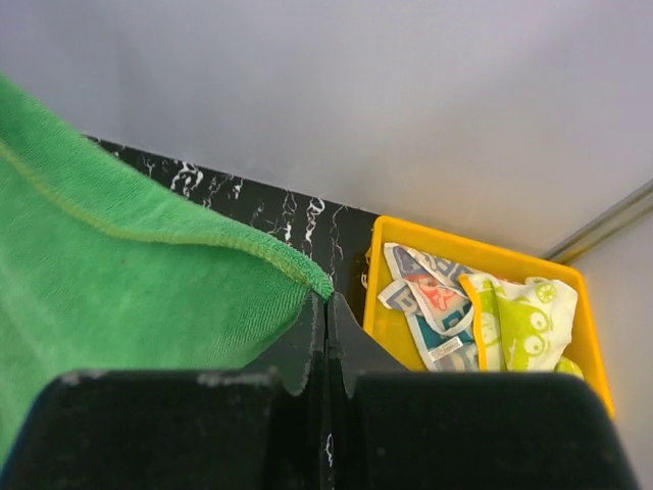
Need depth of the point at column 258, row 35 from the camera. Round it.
I'd say 46 centimetres.
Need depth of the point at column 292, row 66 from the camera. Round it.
I'd say 49 centimetres.
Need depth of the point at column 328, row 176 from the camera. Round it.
I'd say 64 centimetres.
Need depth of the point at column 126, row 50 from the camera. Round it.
I'd say 50 centimetres.
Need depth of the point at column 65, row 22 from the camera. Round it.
I'd say 48 centimetres.
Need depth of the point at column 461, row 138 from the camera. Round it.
I'd say 54 centimetres.
